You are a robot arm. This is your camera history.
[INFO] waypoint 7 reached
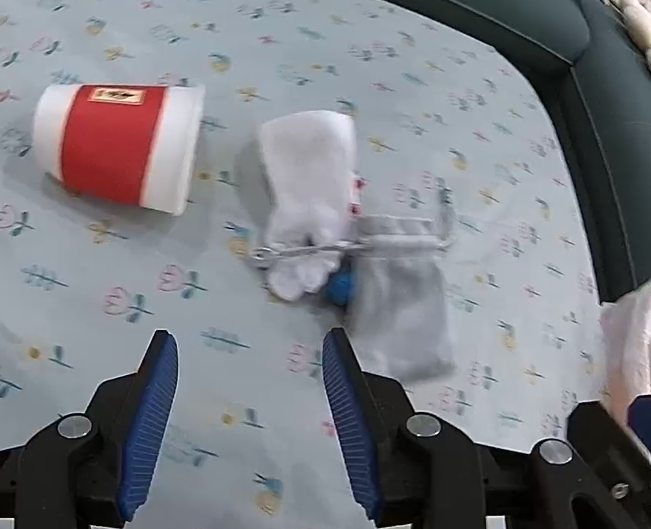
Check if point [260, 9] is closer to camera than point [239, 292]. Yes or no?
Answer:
No.
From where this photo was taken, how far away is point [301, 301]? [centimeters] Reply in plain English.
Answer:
Its depth is about 25.2 centimeters.
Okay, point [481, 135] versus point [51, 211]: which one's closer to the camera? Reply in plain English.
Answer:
Point [51, 211] sits closer.
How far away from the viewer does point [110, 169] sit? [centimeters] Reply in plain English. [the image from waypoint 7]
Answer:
It's 20.5 centimeters away.
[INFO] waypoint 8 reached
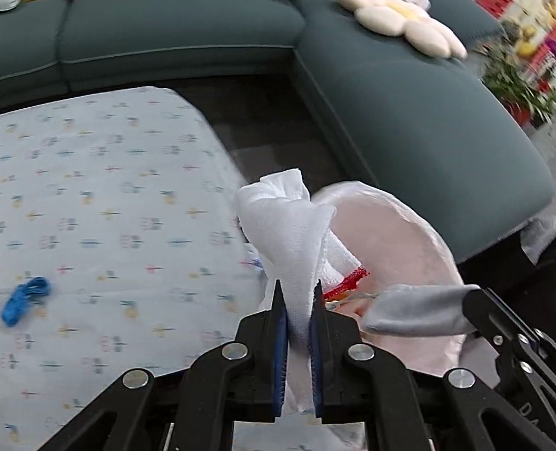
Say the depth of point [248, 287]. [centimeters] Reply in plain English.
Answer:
Maybe 33.0 centimeters.
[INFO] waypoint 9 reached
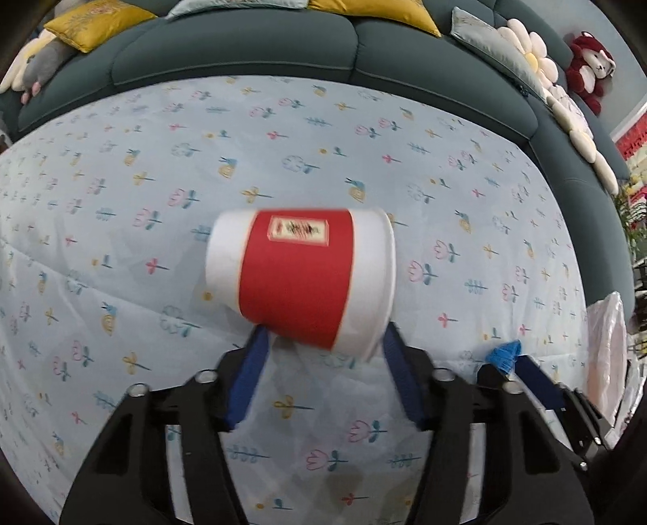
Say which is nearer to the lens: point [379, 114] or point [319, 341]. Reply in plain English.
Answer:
Looks like point [319, 341].
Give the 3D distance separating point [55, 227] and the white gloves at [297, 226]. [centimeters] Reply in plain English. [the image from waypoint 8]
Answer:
Looks like 31.8 centimeters.
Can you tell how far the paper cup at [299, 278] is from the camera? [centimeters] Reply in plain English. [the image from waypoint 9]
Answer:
9.7 centimeters or so.
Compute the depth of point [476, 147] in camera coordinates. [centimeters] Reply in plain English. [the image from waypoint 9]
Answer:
It's about 23.9 centimeters away.
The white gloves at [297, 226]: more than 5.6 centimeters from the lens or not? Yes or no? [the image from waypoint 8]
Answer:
Yes.
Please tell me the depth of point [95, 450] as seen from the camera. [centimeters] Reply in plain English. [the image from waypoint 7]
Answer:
The camera is 7.0 centimeters from point [95, 450].
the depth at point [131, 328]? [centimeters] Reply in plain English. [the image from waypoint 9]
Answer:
I'd estimate 11.7 centimeters.
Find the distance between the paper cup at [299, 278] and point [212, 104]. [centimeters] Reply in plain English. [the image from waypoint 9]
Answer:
Looks like 21.1 centimeters.
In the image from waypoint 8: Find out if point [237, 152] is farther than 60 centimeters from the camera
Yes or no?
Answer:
Yes.
